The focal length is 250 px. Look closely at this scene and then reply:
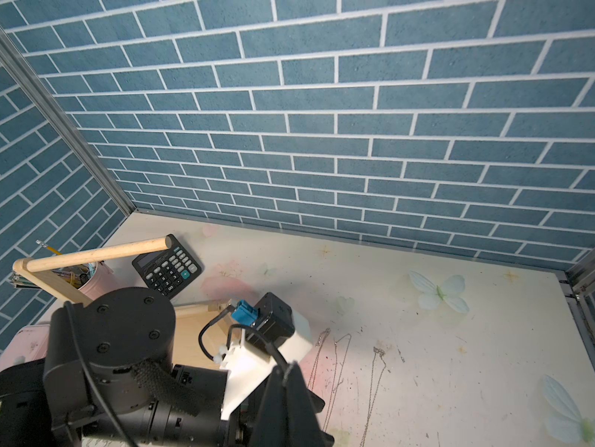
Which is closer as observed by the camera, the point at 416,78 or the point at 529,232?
the point at 416,78

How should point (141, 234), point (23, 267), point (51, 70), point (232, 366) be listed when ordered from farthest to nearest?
point (141, 234)
point (51, 70)
point (23, 267)
point (232, 366)

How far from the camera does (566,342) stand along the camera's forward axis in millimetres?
462

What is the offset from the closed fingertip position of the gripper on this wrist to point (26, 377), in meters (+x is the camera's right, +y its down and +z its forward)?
(-0.170, 0.039, 0.054)

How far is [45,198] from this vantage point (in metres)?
0.613

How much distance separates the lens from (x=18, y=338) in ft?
1.665

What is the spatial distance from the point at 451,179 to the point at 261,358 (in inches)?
18.26

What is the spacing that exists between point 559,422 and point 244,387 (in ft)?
1.643

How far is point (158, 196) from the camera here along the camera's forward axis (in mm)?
766

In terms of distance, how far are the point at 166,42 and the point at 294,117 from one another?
0.257 m

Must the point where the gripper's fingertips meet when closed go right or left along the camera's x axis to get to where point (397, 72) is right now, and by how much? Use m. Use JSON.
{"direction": "right", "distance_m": 0.153}

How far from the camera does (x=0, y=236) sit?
53.6 centimetres

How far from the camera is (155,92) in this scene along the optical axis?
51.3cm

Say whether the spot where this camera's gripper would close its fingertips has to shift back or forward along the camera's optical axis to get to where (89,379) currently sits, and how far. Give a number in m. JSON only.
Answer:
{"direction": "forward", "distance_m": 0.030}

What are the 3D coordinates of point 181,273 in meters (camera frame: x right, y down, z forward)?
(-0.291, 0.117, 0.601)

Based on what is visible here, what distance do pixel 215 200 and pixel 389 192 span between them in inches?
17.89

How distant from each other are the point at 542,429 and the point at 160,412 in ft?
1.755

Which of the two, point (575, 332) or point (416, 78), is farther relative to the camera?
point (575, 332)

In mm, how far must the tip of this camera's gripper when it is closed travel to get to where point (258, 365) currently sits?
110

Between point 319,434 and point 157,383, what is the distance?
127 millimetres

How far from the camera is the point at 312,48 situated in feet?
1.293

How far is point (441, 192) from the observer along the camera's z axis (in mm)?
511

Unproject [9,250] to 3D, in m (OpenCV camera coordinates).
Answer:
(-0.698, 0.060, 0.552)

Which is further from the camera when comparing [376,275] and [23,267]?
[376,275]

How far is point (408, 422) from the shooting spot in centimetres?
40.2

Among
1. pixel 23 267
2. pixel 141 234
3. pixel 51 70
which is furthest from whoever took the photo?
pixel 141 234

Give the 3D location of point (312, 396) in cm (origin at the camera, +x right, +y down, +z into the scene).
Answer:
(1.6, 18.3, 28.1)
